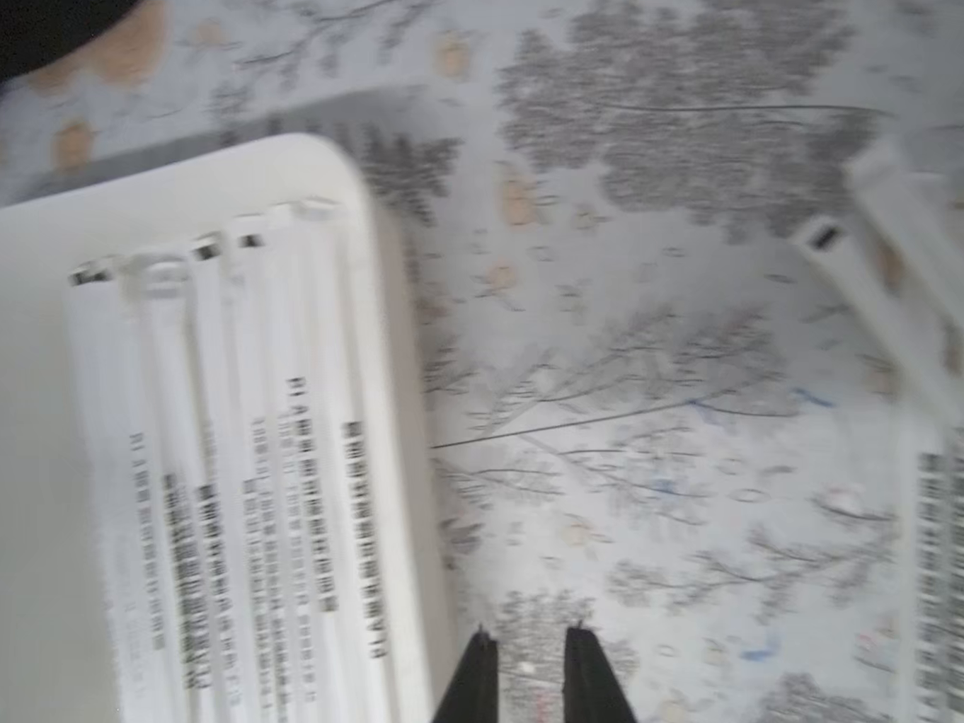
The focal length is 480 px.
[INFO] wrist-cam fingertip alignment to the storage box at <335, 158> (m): left: 0.063; up: 0.080
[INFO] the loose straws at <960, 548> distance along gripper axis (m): 0.057
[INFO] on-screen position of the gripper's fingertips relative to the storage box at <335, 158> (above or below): below
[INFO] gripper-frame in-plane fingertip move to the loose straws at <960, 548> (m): right: 0.141; down: 0.027
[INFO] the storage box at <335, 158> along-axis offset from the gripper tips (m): 0.102
